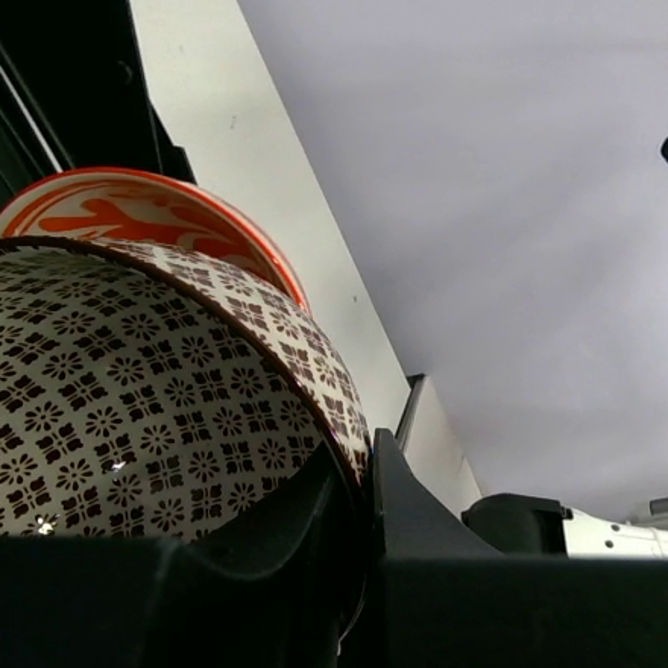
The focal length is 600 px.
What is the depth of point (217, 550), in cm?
7.4
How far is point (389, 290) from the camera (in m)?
0.70
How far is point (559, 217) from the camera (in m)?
0.62
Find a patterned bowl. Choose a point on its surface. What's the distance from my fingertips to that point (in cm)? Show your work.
Where the fingertips would meet: at (361, 439), depth ≈ 14.9 cm
Patterned bowl: at (88, 204), depth ≈ 18.5 cm
Forward = object depth − fingertip depth = 18.5 − 14.9 = 3.6 cm
Right of the fingertips ≈ -8.7 cm
Down from the fingertips ≈ -6.9 cm
Straight-line distance = √(forward² + right² + down²) = √(3.6² + (-8.7)² + (-6.9)²) = 11.7 cm
